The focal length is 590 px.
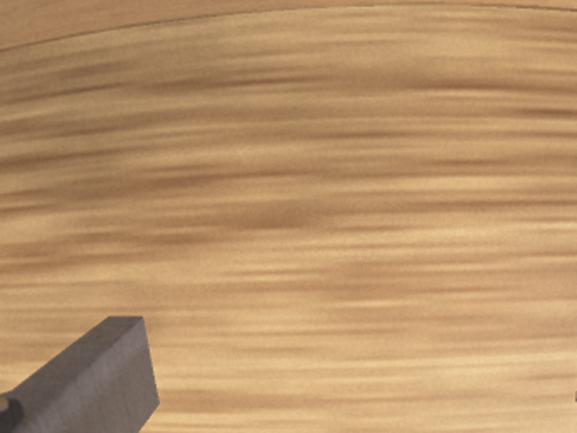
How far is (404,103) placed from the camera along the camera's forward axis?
0.194 metres

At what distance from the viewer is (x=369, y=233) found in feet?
0.653

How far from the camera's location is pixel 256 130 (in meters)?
0.202

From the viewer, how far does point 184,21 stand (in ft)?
0.668

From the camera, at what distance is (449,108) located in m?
0.192

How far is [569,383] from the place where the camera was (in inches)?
7.55

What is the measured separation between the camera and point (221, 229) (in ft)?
0.679

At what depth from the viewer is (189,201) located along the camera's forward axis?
0.682 ft
